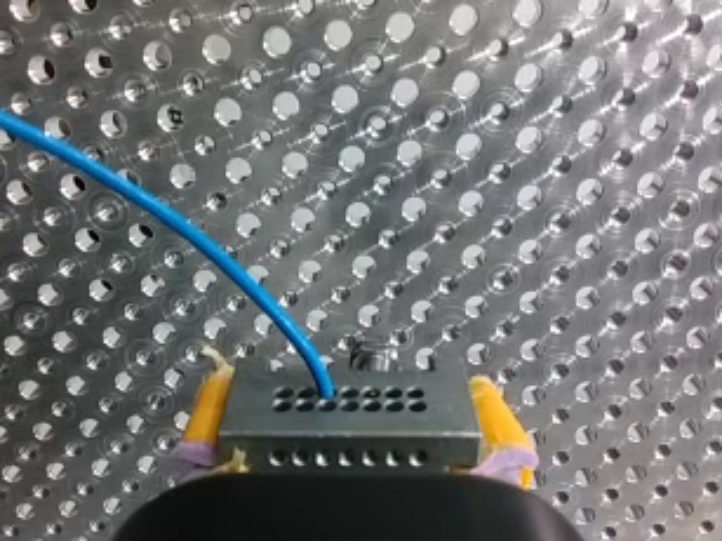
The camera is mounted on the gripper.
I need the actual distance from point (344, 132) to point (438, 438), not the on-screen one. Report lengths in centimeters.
14.4 cm
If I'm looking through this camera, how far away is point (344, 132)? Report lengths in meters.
0.243 m
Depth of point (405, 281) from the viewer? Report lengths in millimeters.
263 mm
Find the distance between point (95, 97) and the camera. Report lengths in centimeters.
24.1 cm
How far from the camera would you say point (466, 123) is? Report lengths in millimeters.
241 mm
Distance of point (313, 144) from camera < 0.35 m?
Yep
